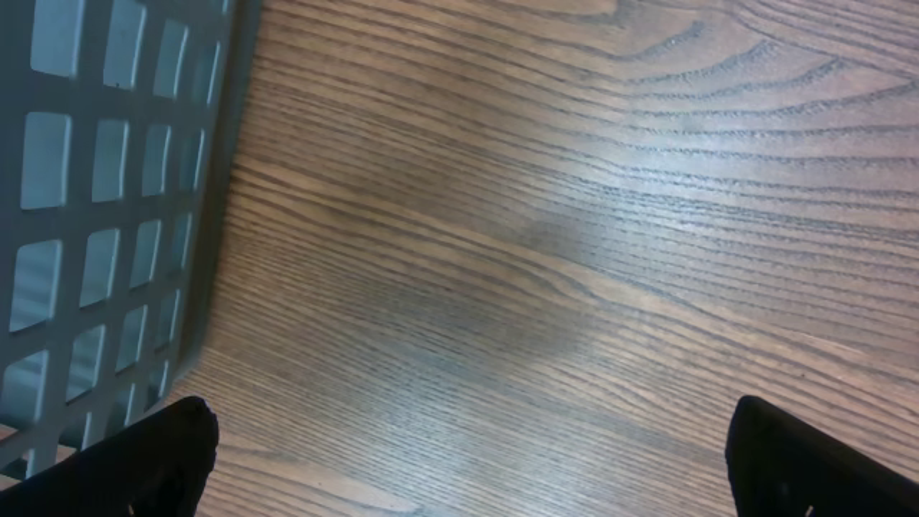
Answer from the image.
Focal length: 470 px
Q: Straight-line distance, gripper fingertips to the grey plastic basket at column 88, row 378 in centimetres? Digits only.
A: 15.6
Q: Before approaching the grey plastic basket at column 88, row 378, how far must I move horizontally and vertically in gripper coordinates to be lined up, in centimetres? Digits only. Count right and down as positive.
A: -13.7, 4.2
